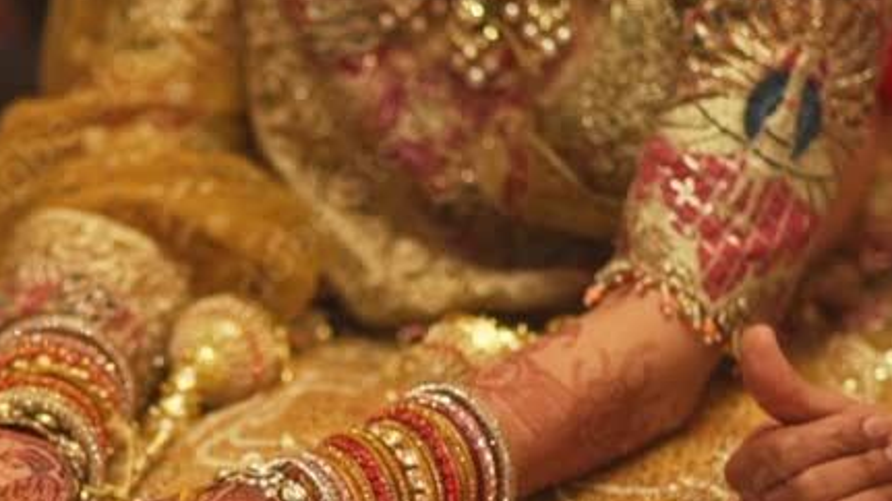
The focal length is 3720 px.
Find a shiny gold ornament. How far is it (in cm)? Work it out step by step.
Location: (212, 367)
Edge pixels: (129, 477), (265, 309)
Size in pixels = √((265 − 129)² + (477 − 309)²) = 216 px
Real size ≈ 11.8 cm
Distance = focal length × real size ÷ size in pixels = 3720 × 11.8 ÷ 216 = 203.2 cm
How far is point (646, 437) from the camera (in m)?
1.947
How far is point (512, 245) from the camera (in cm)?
211.4
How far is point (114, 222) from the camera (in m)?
2.073
